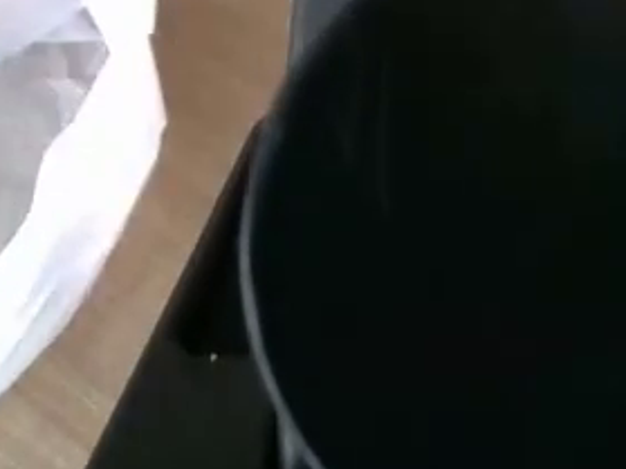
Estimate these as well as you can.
For this image, determine the depth of the point at column 79, row 194. Tell me briefly. I'd estimate 323 millimetres.
How far would I have to move to get from the point at column 122, row 111 to the point at column 30, row 187 in a straight line? Tell me briefly. It comes to 99 millimetres.
630 millimetres: is the point at column 108, row 185 farther than that from the camera? No.
What depth would a depth sensor at the camera report for the point at column 122, row 111? Tell me briefly. Estimated at 338 millimetres.
Need to know if the point at column 259, row 84 is further from the camera than the point at column 30, row 187. Yes.
